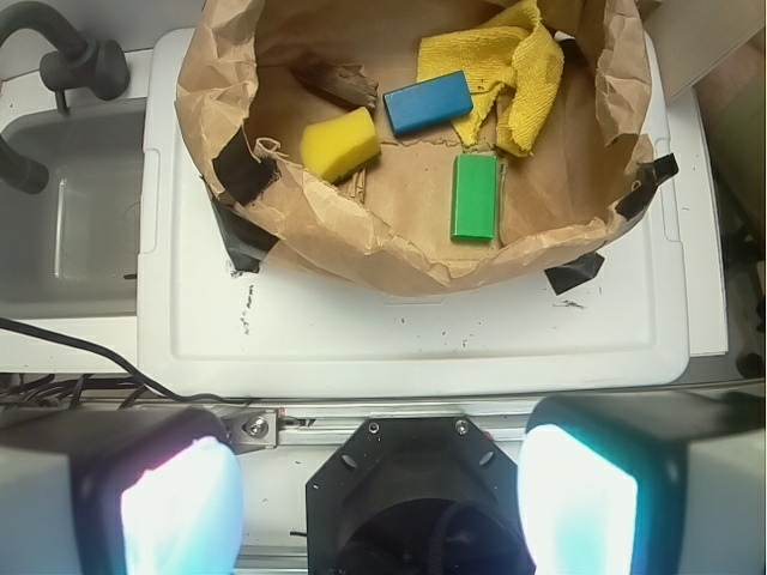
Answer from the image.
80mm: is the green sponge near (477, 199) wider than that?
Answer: No.
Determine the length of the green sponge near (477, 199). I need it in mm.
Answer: 64mm.
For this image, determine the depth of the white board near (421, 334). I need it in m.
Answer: 0.287m.
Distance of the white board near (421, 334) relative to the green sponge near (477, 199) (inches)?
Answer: 4.2in.
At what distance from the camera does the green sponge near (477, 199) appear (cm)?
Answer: 28.3cm.
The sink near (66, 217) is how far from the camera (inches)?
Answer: 12.3in.
